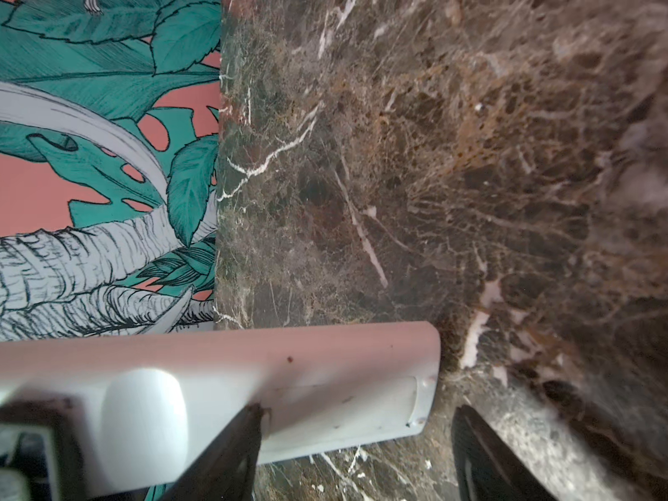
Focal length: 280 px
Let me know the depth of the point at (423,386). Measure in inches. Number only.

4.3

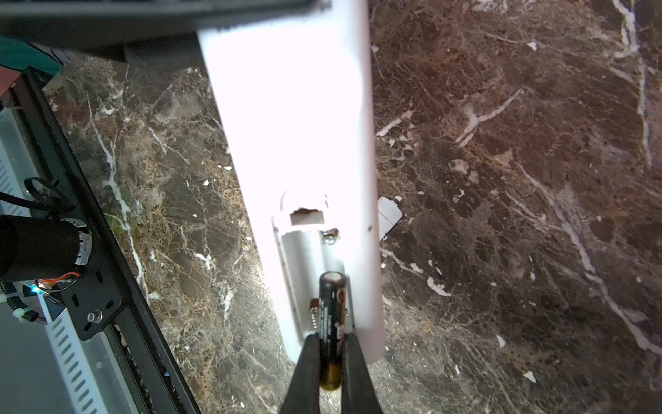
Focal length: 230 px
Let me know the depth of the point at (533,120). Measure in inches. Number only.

7.9

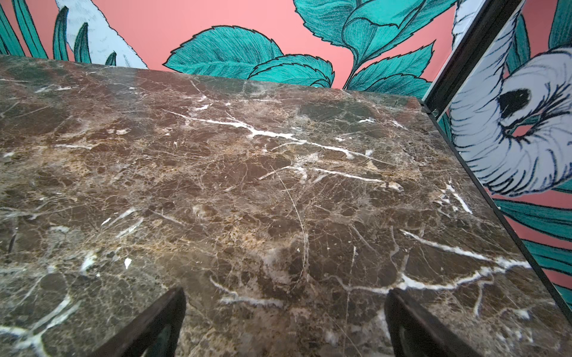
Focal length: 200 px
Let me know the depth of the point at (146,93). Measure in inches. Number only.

12.6

